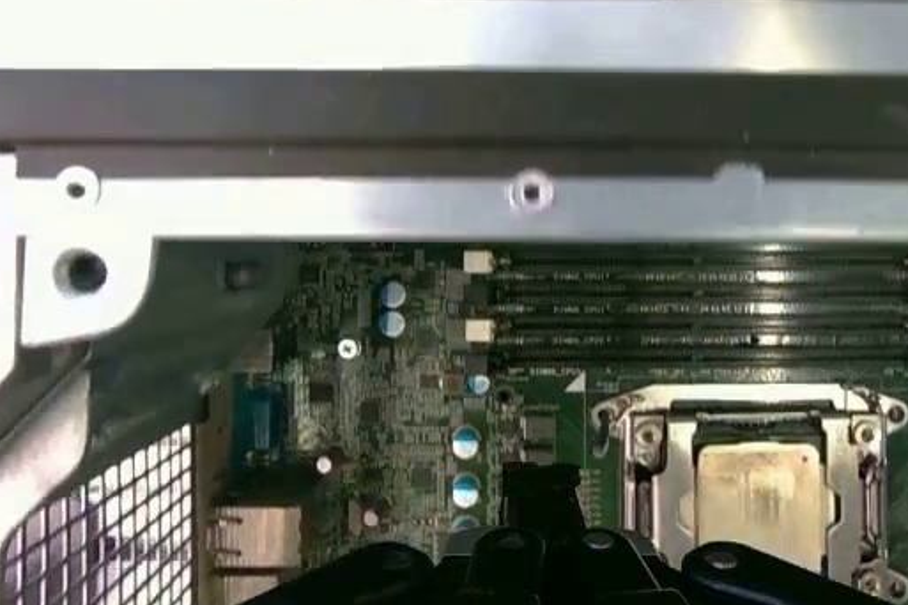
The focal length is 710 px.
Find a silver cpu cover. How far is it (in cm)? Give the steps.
Location: (772, 469)
Edge pixels: (625, 492), (884, 492)
Apparent size = 884 − 625 = 259 px
Actual size ≈ 8.1 cm
Depth = focal length × actual size / apparent size = 710 × 8.1 / 259 = 22.2 cm
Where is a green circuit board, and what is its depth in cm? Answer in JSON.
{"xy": [430, 365], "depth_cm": 22.3}
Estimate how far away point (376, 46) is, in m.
0.25
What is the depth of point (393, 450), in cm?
22.3
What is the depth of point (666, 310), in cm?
22.4
